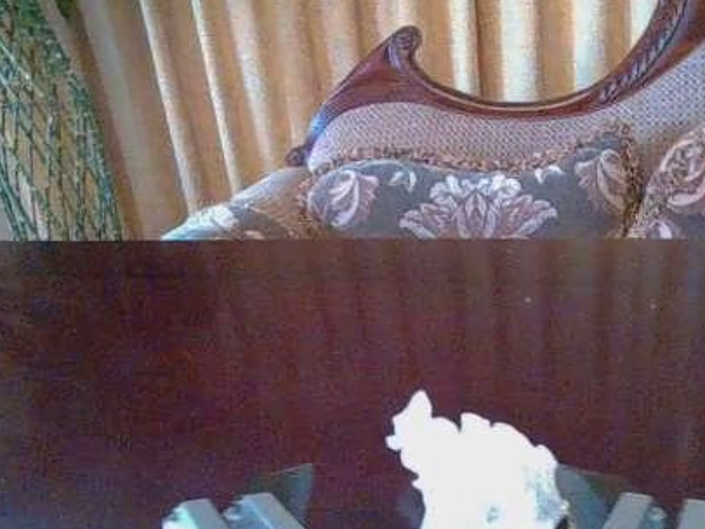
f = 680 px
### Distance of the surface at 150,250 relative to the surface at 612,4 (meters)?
1.754 meters.

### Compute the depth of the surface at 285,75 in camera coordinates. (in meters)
2.342 meters.

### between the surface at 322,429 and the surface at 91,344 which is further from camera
The surface at 91,344.

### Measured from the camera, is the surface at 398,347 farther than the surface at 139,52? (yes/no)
No.

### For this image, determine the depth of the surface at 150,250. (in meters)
0.556 meters.

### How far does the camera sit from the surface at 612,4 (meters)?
1.898 meters.

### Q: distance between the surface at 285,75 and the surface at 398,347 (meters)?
2.119 meters.

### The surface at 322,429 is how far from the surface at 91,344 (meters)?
0.186 meters.

